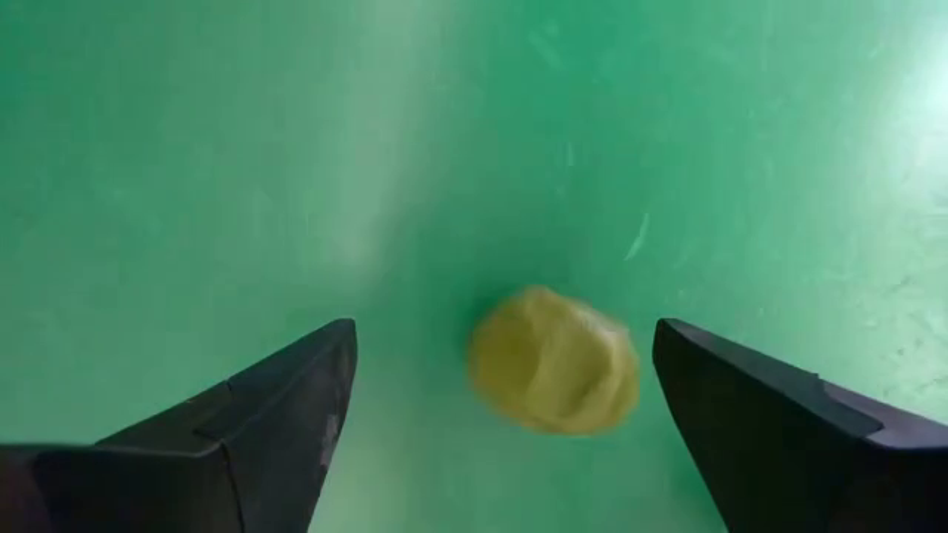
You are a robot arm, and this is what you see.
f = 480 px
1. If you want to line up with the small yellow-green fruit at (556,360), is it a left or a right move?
Right, judging by the image.
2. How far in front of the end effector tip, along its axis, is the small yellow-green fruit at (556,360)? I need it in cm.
Close to 3.1cm.
